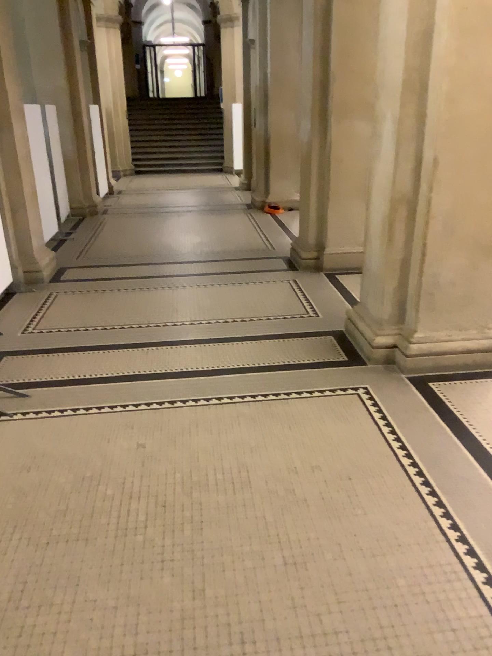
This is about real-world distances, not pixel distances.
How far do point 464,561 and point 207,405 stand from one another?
1846 millimetres

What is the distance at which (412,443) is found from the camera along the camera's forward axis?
3.17 metres

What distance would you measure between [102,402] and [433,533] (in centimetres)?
223

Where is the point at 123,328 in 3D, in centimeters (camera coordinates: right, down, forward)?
(-108, 6, 480)

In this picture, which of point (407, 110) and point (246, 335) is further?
point (246, 335)

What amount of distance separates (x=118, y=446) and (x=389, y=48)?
3.14 m

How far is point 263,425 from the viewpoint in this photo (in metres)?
3.40

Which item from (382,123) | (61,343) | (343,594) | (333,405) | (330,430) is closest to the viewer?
(343,594)

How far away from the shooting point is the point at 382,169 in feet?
13.1

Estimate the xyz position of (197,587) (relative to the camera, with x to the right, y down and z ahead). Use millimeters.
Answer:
(-197, 1102, 2248)

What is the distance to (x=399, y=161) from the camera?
3799 mm

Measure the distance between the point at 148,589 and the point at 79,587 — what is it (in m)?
0.29

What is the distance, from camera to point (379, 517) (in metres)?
2.61

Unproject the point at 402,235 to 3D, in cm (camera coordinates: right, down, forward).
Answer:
(113, -61, 390)

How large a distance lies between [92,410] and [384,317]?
2.23 m

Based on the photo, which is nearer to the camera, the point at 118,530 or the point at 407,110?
the point at 118,530

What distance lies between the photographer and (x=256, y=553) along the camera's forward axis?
2418mm

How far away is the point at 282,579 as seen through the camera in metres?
2.28

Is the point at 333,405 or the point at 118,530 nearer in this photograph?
the point at 118,530

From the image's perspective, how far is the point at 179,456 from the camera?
10.2ft

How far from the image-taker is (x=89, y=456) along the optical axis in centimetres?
312

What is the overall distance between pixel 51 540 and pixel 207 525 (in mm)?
724

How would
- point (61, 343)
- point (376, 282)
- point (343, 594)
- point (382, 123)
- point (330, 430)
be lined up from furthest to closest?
1. point (61, 343)
2. point (376, 282)
3. point (382, 123)
4. point (330, 430)
5. point (343, 594)
